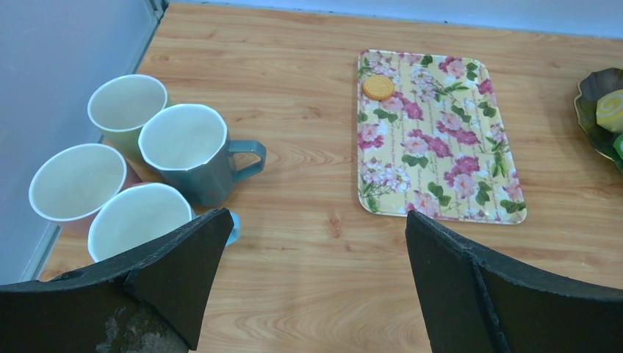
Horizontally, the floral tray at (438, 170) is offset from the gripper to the right.
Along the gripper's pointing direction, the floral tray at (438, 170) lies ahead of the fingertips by 20 cm.
